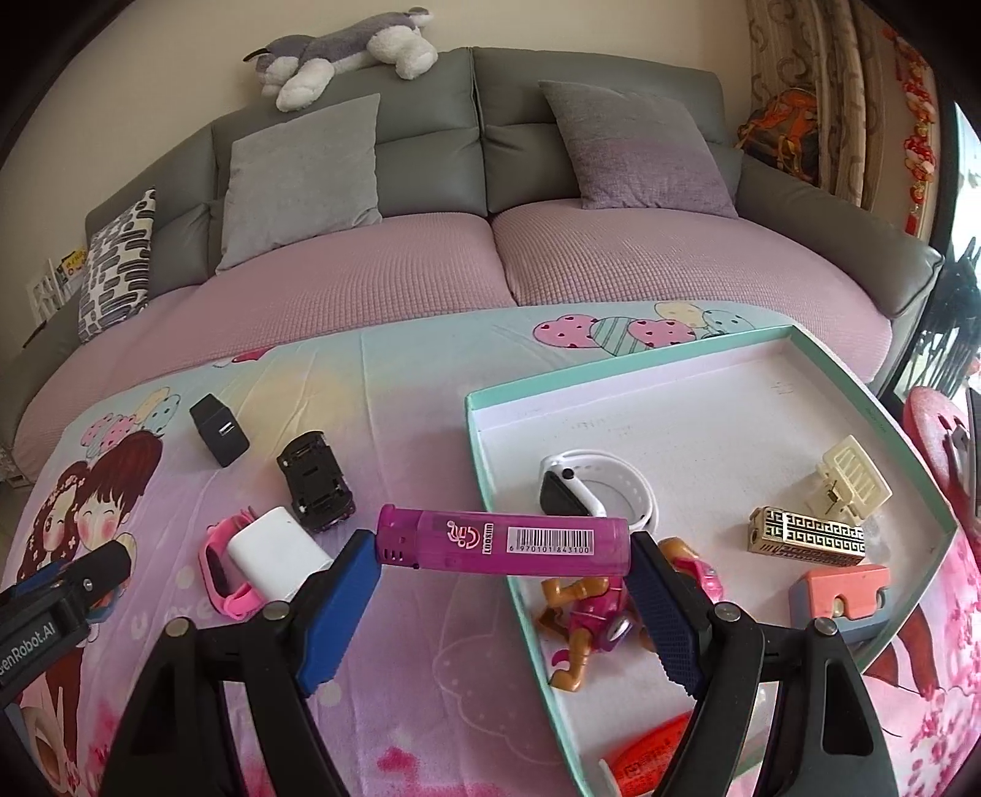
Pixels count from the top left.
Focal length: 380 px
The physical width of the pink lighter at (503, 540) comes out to 1.8 centimeters.
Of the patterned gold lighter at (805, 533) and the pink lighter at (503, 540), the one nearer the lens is the pink lighter.
